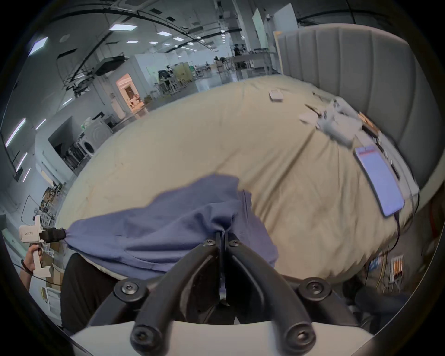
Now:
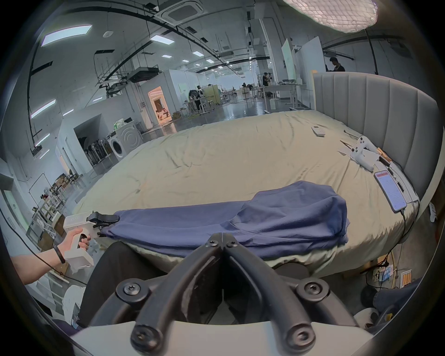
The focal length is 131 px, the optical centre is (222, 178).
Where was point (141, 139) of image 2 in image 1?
[110, 133]
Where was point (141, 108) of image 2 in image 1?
[111, 99]
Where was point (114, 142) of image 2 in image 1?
[85, 143]
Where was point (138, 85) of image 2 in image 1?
[105, 77]
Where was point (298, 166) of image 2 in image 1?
[228, 147]
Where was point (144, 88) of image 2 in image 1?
[112, 78]
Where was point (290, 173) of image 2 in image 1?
[212, 160]
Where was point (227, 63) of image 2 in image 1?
[198, 39]
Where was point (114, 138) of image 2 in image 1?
[84, 139]
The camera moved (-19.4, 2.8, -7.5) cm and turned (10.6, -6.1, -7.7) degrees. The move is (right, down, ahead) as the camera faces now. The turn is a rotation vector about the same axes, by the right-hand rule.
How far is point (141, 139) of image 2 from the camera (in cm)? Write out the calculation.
In image 1: (110, 133)
Lens distortion: too large to triangulate
Depth by eye ≈ 264.2 cm
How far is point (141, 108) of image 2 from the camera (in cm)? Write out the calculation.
In image 1: (111, 99)
Lens distortion: too large to triangulate
Depth by eye ≈ 610.3 cm
